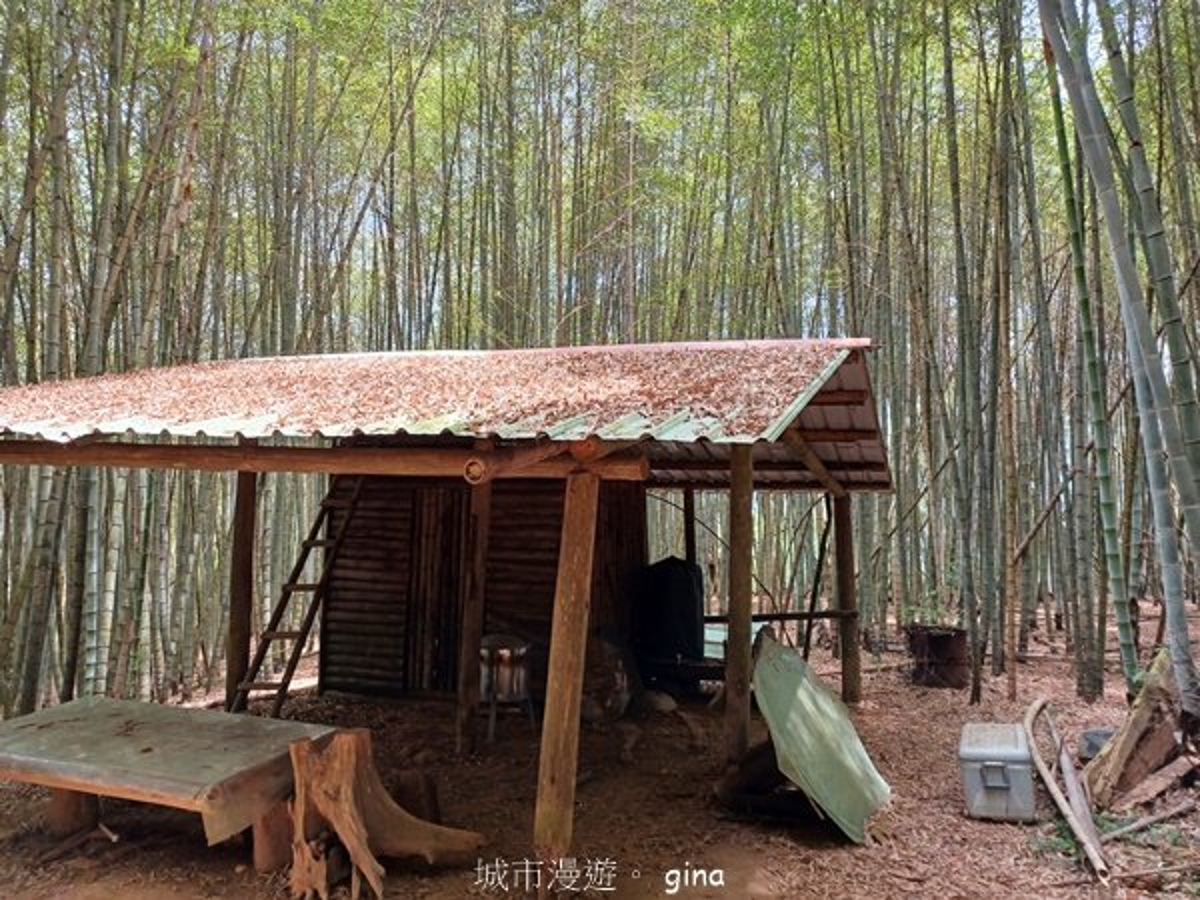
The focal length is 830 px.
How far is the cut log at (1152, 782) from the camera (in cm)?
346.7
